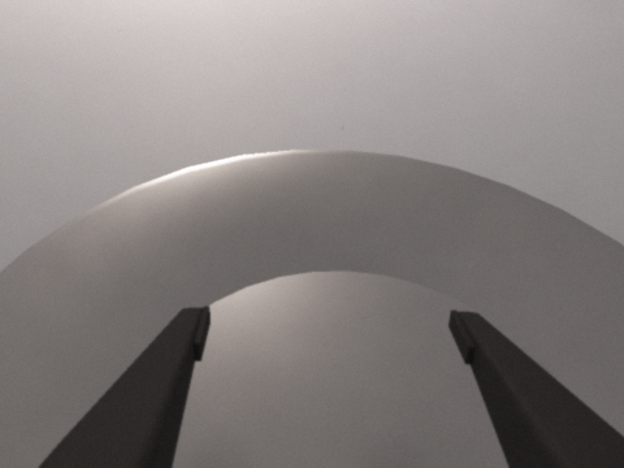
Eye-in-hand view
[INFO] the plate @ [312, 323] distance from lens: 7.5 inches.
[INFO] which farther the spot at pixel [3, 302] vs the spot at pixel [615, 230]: The spot at pixel [615, 230].
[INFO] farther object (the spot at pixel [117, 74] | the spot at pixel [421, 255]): The spot at pixel [117, 74].
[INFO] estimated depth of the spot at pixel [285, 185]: 8.8 inches.
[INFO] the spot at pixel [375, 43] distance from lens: 13.3 inches.
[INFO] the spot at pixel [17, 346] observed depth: 6.6 inches.
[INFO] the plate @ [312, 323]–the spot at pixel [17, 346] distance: 3.6 inches.
